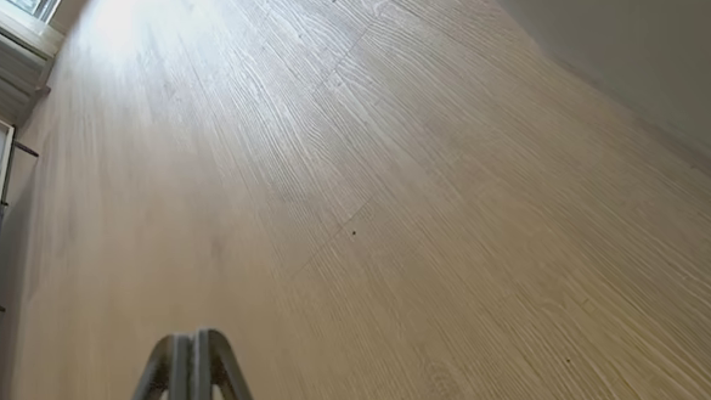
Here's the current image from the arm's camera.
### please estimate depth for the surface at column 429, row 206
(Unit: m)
0.741 m, roughly.

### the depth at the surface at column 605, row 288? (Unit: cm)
That's 56.2 cm.

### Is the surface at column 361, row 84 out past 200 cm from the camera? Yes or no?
No

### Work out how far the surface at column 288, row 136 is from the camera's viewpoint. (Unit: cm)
About 102.9 cm from the camera.

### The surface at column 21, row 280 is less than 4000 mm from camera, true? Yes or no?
Yes

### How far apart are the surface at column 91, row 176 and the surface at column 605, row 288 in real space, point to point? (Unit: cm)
I'd say 156.9 cm.

